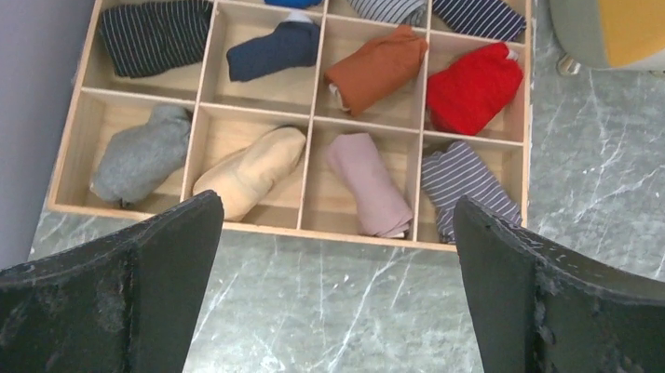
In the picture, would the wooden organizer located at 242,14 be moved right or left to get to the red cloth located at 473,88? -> right
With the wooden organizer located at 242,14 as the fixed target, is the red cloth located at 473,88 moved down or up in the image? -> up
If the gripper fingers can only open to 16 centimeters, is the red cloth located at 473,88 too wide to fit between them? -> no
